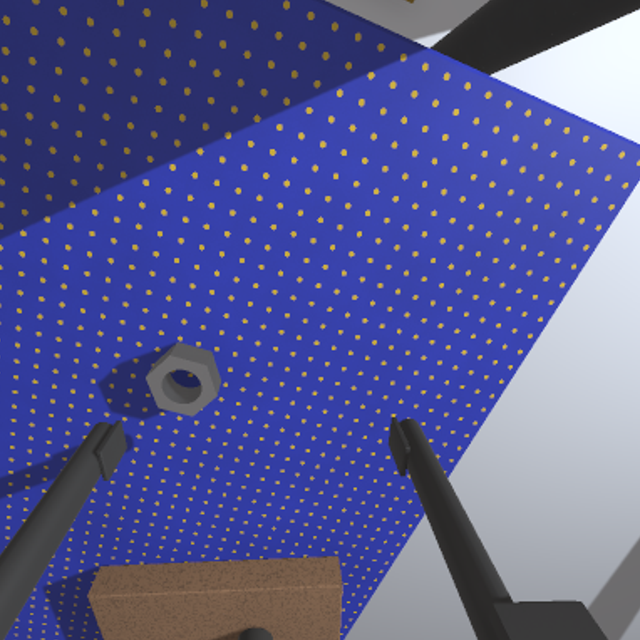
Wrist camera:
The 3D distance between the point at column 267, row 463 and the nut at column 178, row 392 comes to 7.4 cm.
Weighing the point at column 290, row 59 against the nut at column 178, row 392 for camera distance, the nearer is the point at column 290, row 59.
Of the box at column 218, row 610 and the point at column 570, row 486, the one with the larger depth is the point at column 570, row 486.
